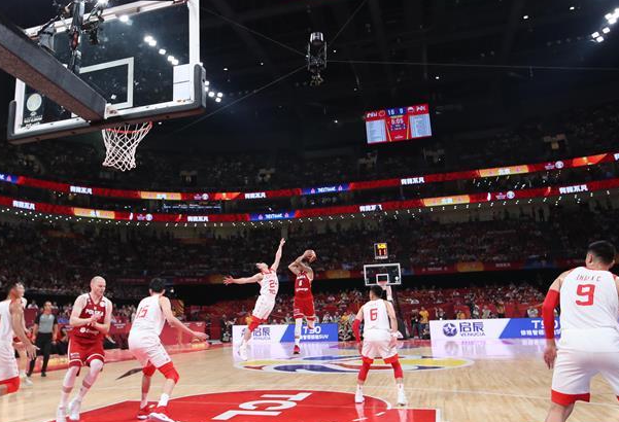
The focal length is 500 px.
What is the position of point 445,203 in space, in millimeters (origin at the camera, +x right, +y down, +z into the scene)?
(9594, -593, 36494)

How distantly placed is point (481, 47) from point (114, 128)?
91.8ft

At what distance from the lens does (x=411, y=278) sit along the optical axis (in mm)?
37174

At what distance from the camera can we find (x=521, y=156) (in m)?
35.6

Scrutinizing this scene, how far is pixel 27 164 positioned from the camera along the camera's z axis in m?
31.7

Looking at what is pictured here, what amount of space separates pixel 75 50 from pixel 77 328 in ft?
12.2

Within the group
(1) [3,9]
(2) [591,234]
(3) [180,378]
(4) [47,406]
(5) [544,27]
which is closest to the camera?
(4) [47,406]

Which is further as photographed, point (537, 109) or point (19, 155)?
point (537, 109)

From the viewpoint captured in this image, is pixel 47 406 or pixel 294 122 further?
pixel 294 122

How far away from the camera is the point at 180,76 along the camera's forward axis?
238 inches

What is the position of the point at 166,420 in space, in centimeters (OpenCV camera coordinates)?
(-175, 254, 609)

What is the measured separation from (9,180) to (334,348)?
22187 mm

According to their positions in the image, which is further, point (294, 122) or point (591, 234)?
point (294, 122)

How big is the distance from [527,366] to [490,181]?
26868 millimetres

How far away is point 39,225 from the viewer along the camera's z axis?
34.4m

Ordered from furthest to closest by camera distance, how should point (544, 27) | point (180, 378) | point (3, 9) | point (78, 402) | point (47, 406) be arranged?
point (544, 27) > point (3, 9) > point (180, 378) > point (47, 406) > point (78, 402)

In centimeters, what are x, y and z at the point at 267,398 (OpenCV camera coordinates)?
(-71, 310, 840)

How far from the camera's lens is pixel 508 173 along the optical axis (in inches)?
1392

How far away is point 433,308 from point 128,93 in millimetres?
27149

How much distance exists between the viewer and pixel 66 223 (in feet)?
118

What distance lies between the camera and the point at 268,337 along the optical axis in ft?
80.2

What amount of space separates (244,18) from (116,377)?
1679cm

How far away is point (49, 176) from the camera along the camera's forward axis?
3159cm
